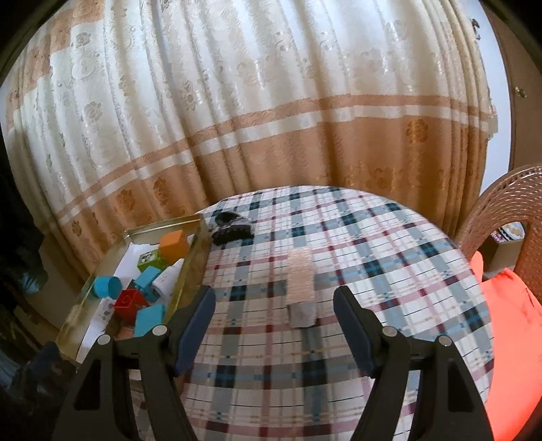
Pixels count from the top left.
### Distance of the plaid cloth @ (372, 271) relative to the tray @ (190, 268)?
About 22.2 cm

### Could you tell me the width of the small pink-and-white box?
About 2.5 cm

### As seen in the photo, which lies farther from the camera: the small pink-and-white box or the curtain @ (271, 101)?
The curtain

